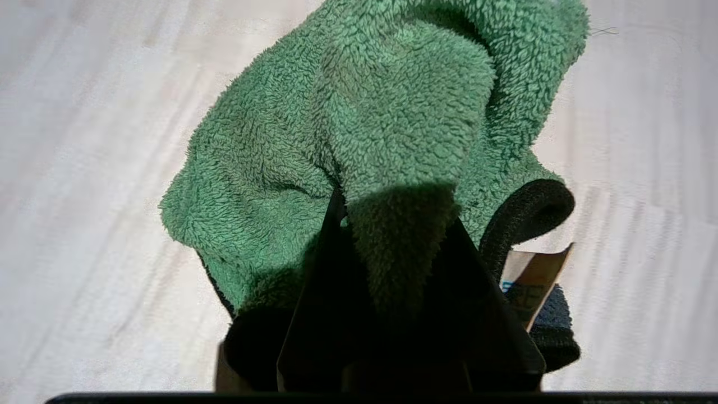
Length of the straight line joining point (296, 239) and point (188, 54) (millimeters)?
137 millimetres
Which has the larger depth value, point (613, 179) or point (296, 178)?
point (613, 179)
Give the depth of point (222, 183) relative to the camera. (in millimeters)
117 millimetres
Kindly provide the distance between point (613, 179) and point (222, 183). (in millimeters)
209 millimetres
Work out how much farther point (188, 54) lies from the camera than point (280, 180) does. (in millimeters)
76 millimetres
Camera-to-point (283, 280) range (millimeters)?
116 millimetres
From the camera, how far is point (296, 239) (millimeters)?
116 millimetres
